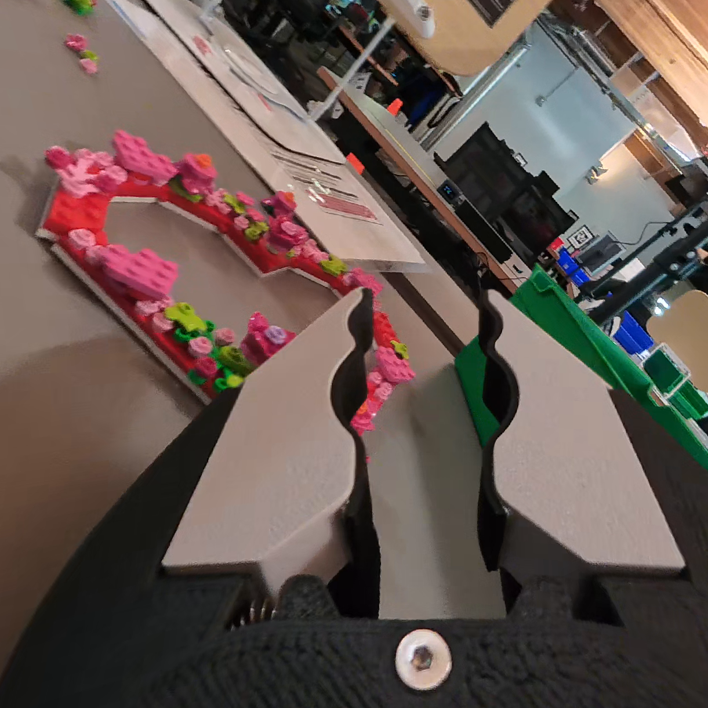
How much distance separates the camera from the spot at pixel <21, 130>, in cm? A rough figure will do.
Roughly 21 cm
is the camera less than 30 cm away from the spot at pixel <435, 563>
Yes
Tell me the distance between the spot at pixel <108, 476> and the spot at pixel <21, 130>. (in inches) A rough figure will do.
Roughly 6 in
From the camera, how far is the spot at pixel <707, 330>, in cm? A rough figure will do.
Roughly 142 cm
